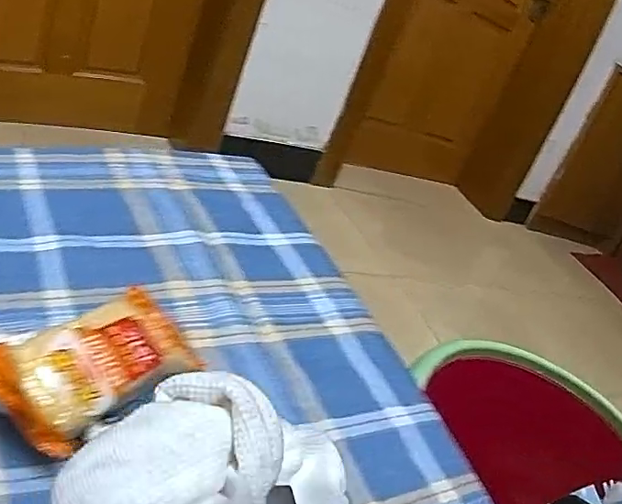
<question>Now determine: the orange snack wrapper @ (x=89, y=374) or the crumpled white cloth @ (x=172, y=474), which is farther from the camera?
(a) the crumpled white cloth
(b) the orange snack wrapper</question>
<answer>b</answer>
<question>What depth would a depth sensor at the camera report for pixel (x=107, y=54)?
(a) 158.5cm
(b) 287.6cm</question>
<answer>a</answer>
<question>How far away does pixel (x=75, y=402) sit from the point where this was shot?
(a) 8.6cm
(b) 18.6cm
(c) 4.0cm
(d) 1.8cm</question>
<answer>b</answer>
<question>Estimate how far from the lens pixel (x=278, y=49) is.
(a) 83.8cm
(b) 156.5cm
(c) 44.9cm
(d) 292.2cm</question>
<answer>b</answer>
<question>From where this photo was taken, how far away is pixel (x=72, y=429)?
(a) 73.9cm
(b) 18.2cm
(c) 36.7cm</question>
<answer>b</answer>
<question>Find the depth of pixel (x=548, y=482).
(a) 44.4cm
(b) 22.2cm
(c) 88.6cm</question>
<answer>a</answer>
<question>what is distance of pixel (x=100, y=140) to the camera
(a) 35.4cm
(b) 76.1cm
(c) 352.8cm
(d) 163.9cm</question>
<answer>d</answer>
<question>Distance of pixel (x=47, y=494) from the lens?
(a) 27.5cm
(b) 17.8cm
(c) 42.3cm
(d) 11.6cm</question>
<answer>b</answer>
